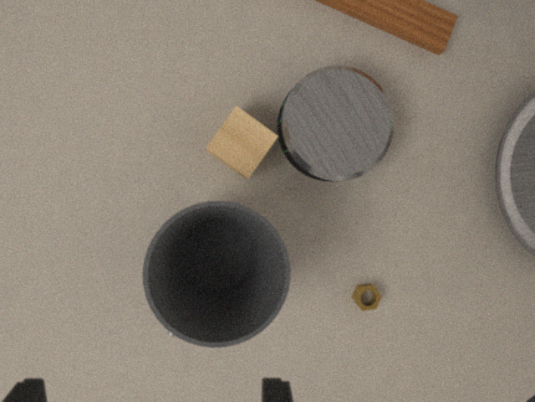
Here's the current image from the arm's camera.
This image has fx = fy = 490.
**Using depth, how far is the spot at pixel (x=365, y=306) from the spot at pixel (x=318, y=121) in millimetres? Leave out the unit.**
152

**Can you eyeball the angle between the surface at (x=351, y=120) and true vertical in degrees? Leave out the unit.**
90

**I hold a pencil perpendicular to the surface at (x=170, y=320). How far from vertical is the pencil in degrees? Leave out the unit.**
81

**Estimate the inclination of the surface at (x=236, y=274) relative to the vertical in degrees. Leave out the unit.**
89

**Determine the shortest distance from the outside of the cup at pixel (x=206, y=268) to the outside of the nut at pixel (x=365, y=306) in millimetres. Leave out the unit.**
83

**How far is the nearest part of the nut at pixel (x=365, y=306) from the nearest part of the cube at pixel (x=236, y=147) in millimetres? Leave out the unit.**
125

